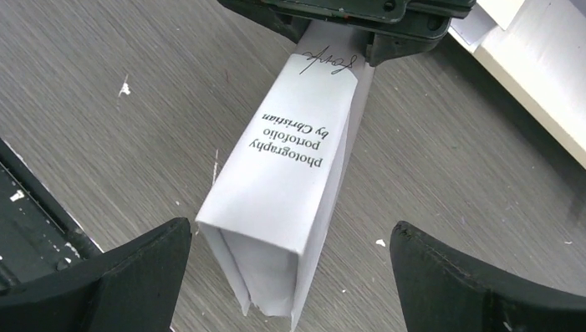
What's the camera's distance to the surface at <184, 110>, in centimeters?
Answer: 33.6
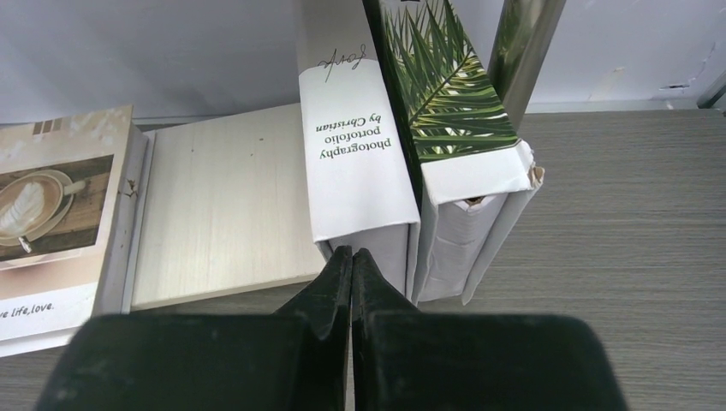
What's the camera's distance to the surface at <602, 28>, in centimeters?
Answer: 38.0
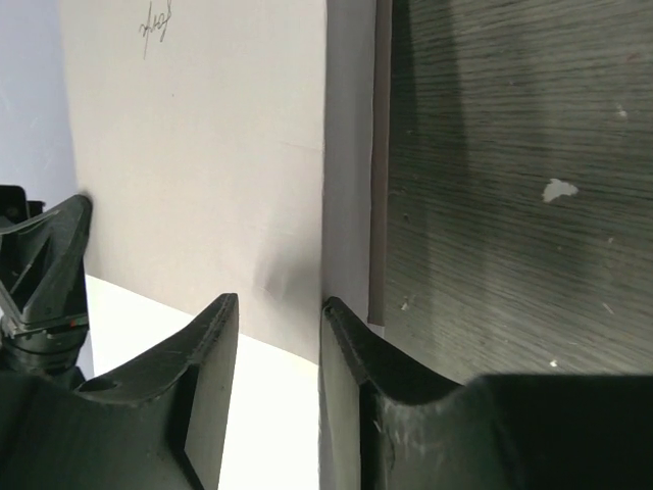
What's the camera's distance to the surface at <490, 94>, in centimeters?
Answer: 14.4
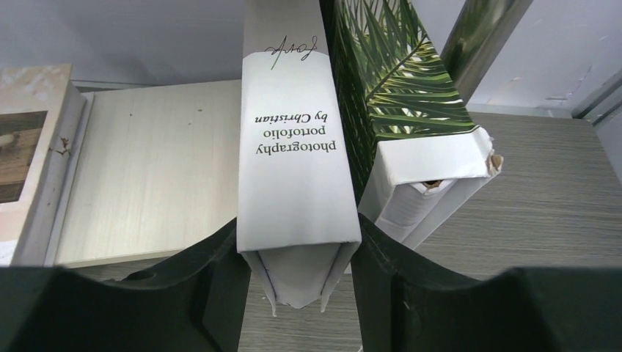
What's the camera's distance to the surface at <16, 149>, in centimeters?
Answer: 26.9
